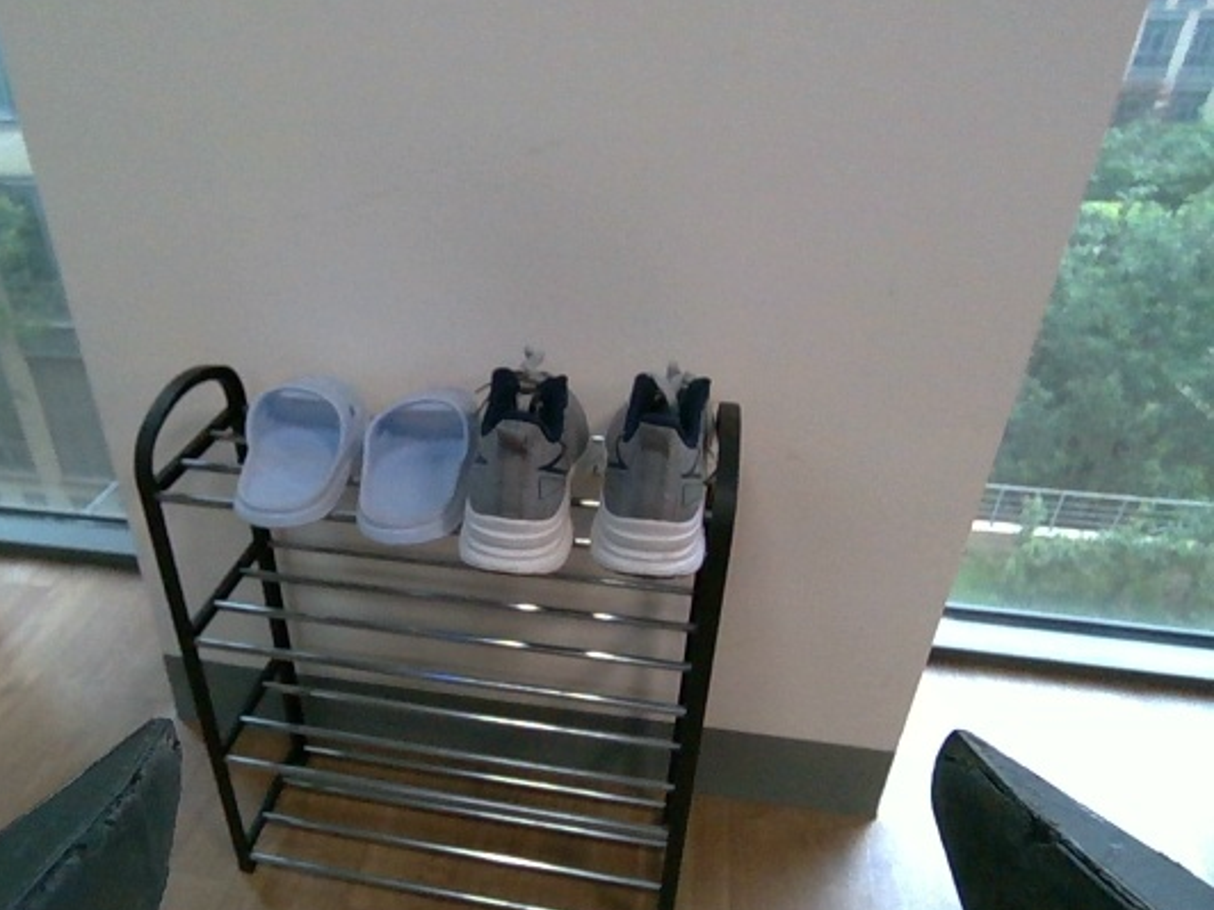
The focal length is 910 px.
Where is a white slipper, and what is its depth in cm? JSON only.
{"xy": [304, 425], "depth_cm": 74.4}
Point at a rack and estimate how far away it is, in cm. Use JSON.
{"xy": [525, 790], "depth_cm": 112.9}
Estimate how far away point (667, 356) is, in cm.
78.0
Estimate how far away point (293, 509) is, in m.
0.723
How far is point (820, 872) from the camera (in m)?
1.025
